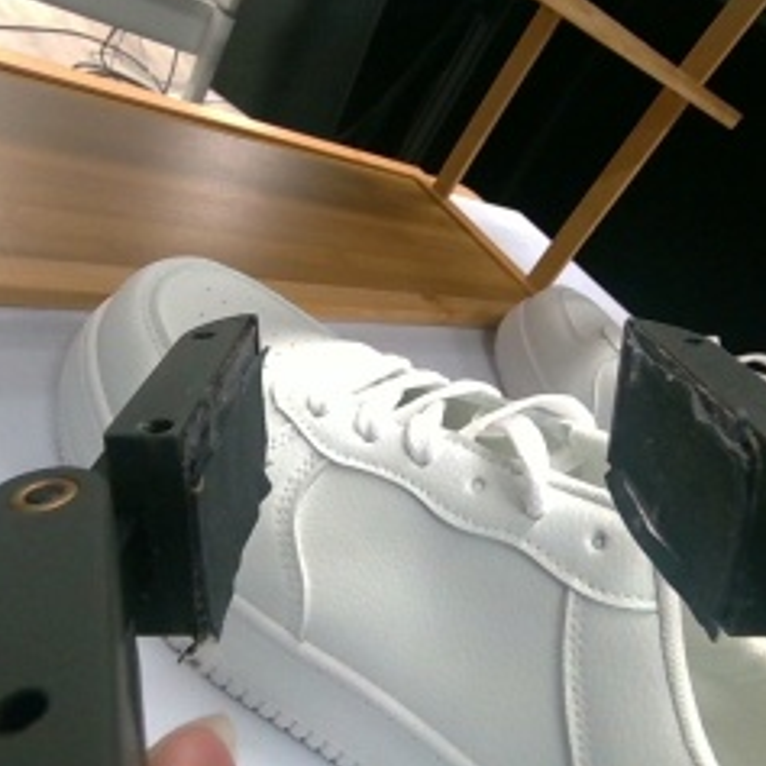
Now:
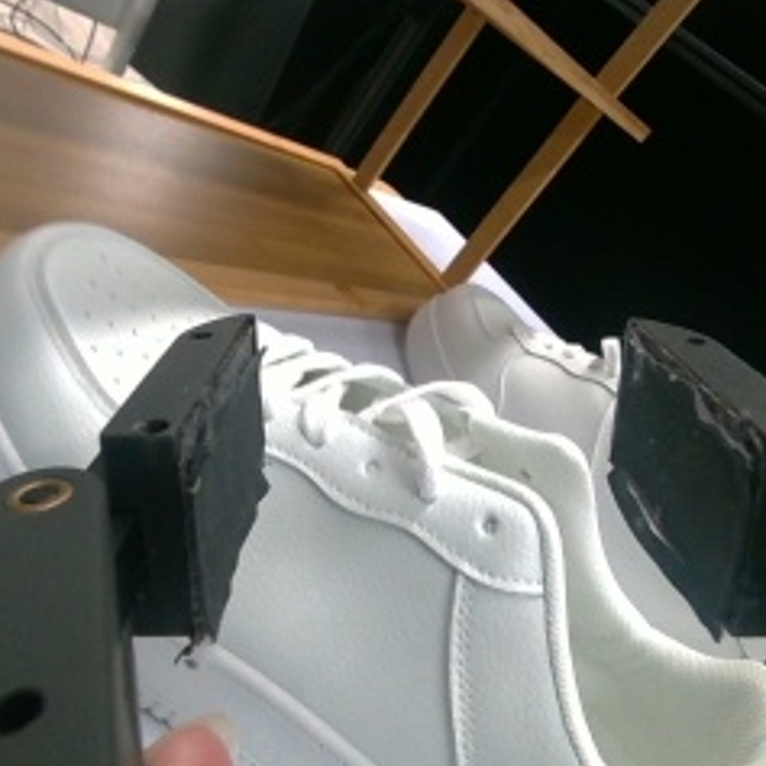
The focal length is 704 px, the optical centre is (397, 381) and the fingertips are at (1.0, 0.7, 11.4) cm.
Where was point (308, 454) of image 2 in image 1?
[414, 473]
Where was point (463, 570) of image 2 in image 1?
[574, 586]
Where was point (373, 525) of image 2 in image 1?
[480, 541]
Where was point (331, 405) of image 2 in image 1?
[433, 424]
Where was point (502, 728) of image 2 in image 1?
[619, 742]
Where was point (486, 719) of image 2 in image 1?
[602, 733]
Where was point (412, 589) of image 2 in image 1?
[522, 604]
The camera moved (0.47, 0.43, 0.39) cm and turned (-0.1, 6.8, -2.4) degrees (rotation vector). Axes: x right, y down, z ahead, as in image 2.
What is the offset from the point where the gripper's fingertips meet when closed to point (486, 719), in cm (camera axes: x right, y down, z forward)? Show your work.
Same point in image 1: (602, 733)
Lens distortion: small, but the parallax is too slight for a reliable depth
Estimated depth ~ 14.8 cm
Right of the camera = (x - centre x) * depth / focal length = (486 - 397) * 14.8 / 704 = 1.9 cm
Down from the camera = (y - centre y) * depth / focal length = (719 - 381) * 14.8 / 704 = 7.1 cm
From the fingertips = (right, down, depth) - fingertips = (1.9, 7.1, 14.8) - (1.0, 0.7, 11.4) = (0.9, 6.4, 3.4) cm
Would the fingertips close on that exact spot? no
